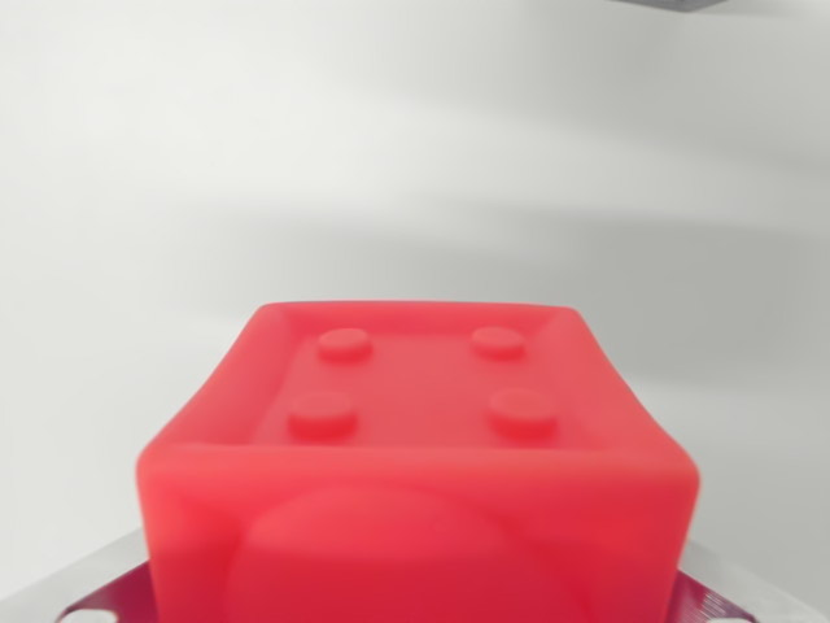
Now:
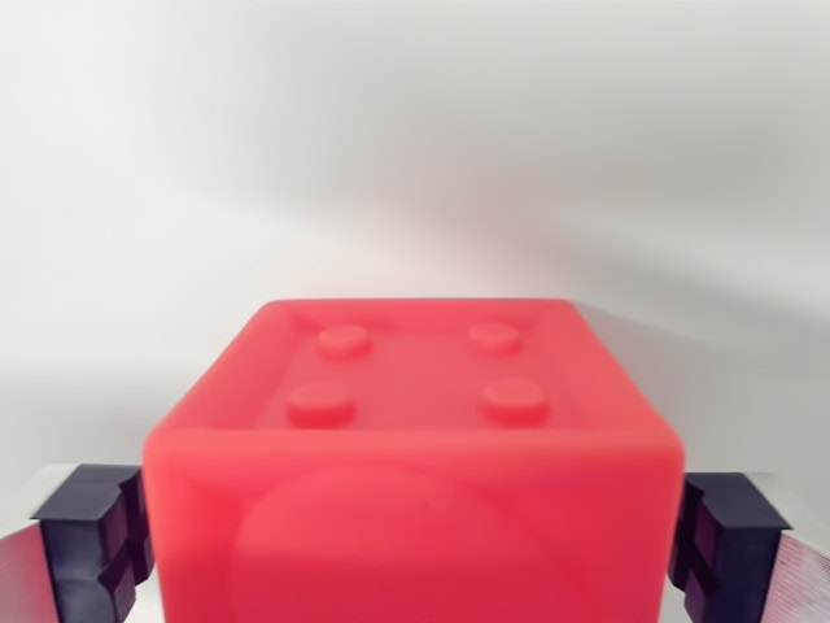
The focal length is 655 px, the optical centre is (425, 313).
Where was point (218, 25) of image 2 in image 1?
[157, 391]
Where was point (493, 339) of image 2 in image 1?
moved
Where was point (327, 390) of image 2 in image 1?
moved
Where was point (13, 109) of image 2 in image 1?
[78, 432]
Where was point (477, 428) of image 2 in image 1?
moved
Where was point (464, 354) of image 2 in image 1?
moved
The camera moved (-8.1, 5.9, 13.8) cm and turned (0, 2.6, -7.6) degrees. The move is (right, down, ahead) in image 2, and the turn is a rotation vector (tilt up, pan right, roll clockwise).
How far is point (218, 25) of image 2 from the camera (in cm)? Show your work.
In image 1: (157, 391)
Lens distortion: small
Without the rotation = (157, 391) rotated by (0, -2.6, 7.6) degrees = (113, 354)
Disparity in y = 354 − 25 = 329 px
Pixels from centre = 354 − 313 = 41 px
Depth = (focal length × move down − pixels from centre × move ahead) / disparity = (655 × 5.9 − 41 × 13.8) / 329 = (3864.5 − 565.8) / 329 = 3298.7 / 329 = 10.0 cm
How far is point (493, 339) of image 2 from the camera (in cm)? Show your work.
In image 1: it moved, so can't triangulate
Depth by eye ≈ 9.5 cm
